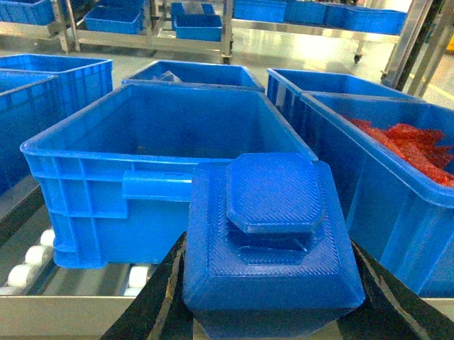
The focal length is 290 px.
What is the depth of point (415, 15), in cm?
88.6
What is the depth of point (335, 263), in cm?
6.5
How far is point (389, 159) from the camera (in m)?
0.335
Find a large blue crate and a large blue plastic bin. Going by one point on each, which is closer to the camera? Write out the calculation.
Large blue crate: pixel (112, 166), depth ≈ 29.1 cm
Large blue plastic bin: pixel (272, 270), depth ≈ 6.3 cm
Comparison: 6.3 < 29.1
Answer: large blue plastic bin
